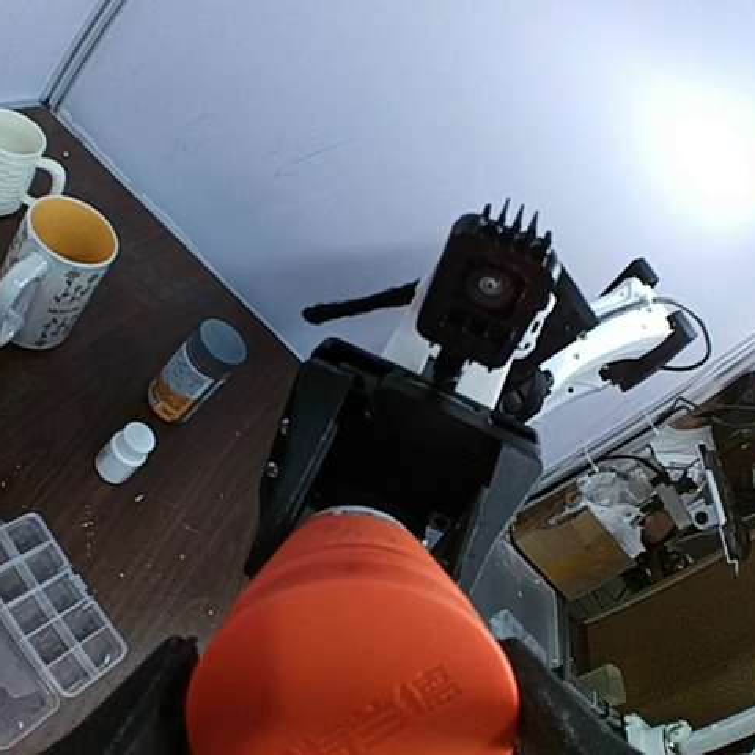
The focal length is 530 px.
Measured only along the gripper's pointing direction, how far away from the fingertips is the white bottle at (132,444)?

The axial distance from the jaws to the white bottle at (132,444) is 28.4 cm.

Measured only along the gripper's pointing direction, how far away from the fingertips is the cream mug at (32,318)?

The axial distance from the jaws to the cream mug at (32,318) is 32.8 cm.

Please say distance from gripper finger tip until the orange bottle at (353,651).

From the end effector fingertips to the orange bottle at (353,651) it is 2.4 cm.

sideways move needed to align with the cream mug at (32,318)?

Lining my fingers up with the cream mug at (32,318) takes a sideways move of 26.9 cm to the left.

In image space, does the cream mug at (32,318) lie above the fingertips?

Yes.

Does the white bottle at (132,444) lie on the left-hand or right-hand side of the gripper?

The side of the gripper that the white bottle at (132,444) is on is the left.

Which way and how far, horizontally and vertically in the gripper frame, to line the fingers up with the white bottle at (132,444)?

To line the gripper up with the white bottle at (132,444) in its own frame, it should move 16.8 cm to the left and 11.5 cm down.

